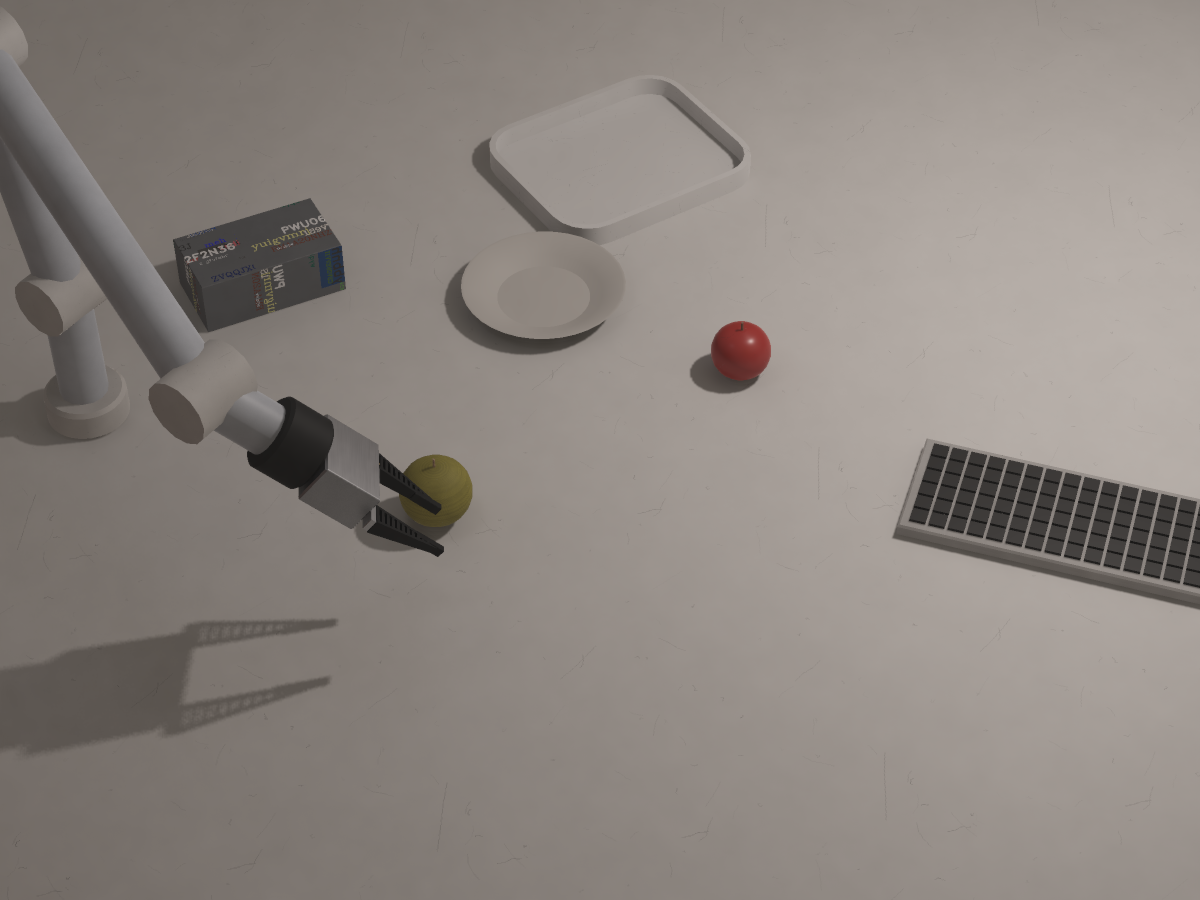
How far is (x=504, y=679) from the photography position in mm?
2223

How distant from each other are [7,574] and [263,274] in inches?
17.28

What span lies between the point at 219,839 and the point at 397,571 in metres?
0.344

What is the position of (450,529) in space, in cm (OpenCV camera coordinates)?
(-14.6, 7.8, 235.9)

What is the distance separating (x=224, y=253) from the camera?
256.1cm

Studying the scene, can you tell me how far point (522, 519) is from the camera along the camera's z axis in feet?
7.772

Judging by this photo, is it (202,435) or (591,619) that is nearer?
(202,435)

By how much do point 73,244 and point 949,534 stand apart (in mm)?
871

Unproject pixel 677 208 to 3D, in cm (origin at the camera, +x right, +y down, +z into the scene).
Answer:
(8.7, -27.1, 270.1)

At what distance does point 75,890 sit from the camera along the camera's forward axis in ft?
6.746

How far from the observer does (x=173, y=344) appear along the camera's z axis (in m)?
2.079

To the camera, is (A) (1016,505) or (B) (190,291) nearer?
(A) (1016,505)

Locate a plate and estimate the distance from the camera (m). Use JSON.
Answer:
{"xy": [543, 285], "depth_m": 2.614}

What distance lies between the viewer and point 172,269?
2.640 meters

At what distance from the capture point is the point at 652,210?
2680 millimetres

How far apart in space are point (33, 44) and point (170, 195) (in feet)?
1.178

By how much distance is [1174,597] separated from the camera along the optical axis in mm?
2291

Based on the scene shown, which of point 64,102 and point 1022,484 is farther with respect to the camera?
point 64,102
